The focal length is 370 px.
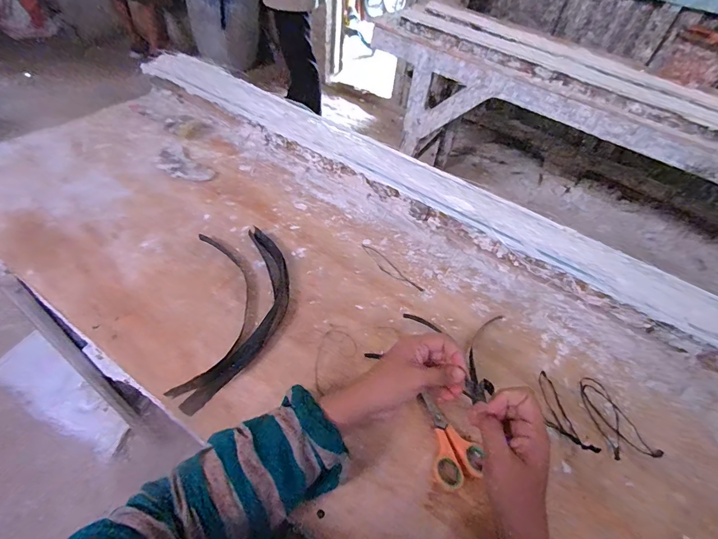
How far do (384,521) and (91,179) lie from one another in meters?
0.722

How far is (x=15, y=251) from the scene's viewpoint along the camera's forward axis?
21.74 inches

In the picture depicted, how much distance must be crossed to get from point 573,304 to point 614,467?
0.784 feet

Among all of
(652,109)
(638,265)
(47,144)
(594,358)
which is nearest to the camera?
(594,358)

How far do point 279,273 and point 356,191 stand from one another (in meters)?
0.236

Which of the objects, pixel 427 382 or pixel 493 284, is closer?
pixel 427 382

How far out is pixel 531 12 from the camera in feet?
6.619

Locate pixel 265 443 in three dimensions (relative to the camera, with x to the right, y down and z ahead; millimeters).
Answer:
(-91, 169, 361)

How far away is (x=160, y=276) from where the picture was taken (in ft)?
1.813

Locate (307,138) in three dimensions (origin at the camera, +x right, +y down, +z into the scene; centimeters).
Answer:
(-9.9, -25.3, 72.1)

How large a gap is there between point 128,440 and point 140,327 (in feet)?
2.822

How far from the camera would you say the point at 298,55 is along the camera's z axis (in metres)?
2.073

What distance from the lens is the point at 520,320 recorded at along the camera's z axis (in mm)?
560

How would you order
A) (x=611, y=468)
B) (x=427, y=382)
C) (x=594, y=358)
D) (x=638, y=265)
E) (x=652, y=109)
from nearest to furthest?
(x=427, y=382) < (x=611, y=468) < (x=594, y=358) < (x=638, y=265) < (x=652, y=109)

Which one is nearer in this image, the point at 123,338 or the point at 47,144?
the point at 123,338

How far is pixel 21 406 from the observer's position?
1150 mm

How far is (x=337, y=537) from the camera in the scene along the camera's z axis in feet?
1.216

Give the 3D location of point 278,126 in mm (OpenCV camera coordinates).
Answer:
(-160, -286, 744)

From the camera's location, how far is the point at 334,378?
0.470 meters

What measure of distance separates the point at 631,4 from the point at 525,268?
1.953 m

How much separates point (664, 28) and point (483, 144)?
926mm

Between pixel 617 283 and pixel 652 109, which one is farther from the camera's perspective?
pixel 652 109

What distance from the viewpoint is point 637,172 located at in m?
2.083
